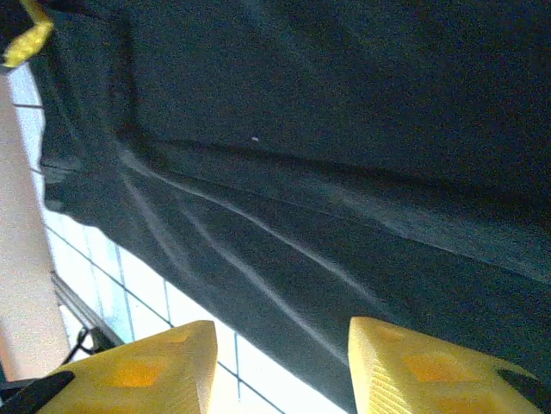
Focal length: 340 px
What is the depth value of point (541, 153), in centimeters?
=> 10.3 centimeters
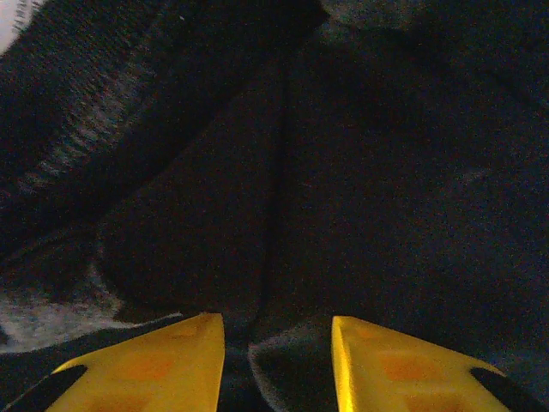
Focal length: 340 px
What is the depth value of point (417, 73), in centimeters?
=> 10.1 centimeters
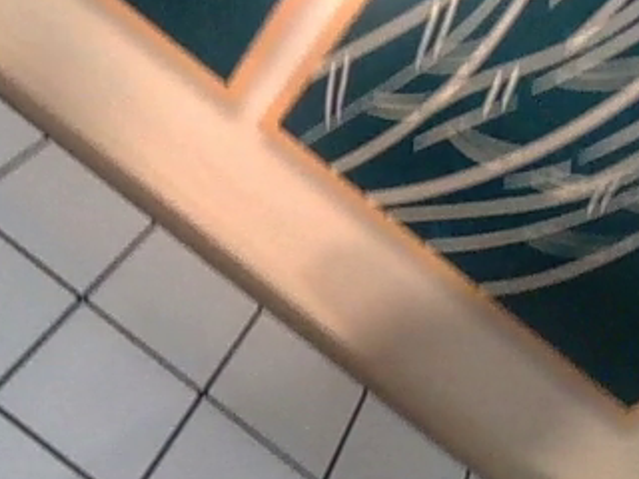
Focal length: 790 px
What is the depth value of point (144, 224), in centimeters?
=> 56.9 centimeters
